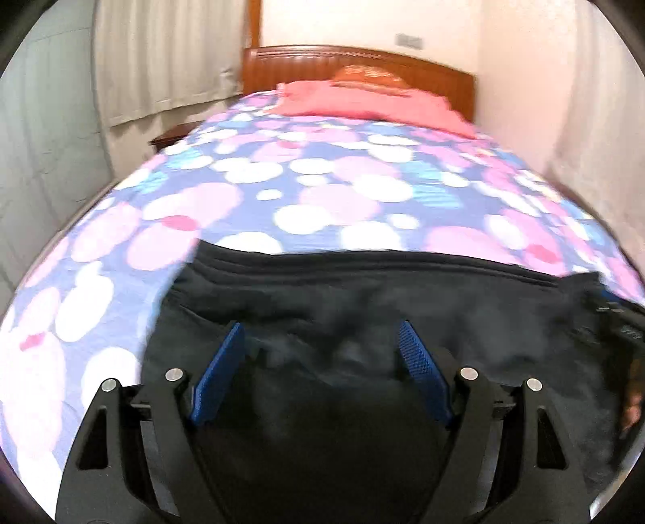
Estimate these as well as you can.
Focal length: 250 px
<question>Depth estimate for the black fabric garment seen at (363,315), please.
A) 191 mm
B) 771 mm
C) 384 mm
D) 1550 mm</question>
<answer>A) 191 mm</answer>
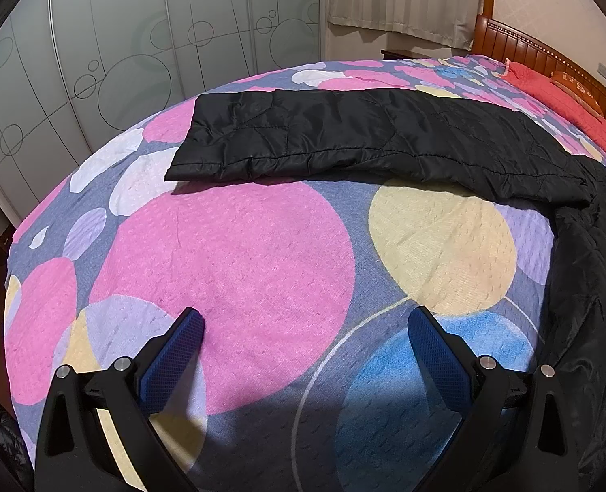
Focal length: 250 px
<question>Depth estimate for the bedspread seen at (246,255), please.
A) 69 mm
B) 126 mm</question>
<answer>B) 126 mm</answer>
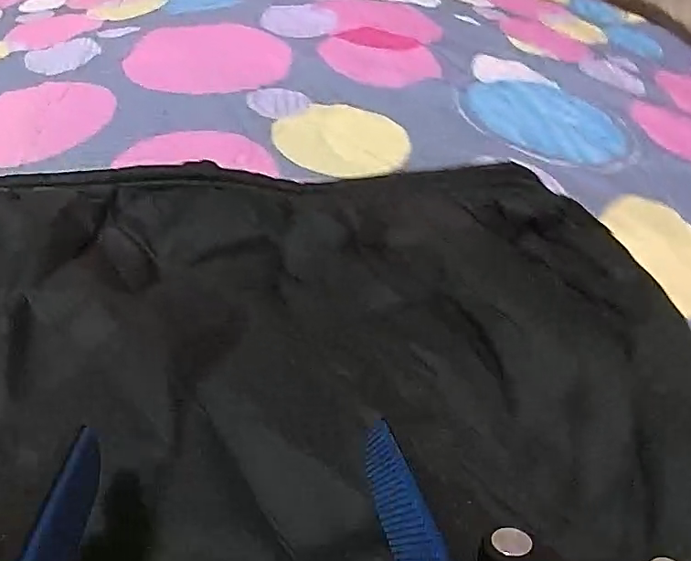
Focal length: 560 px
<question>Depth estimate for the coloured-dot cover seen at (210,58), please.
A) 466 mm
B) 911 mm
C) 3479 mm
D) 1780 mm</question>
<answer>A) 466 mm</answer>
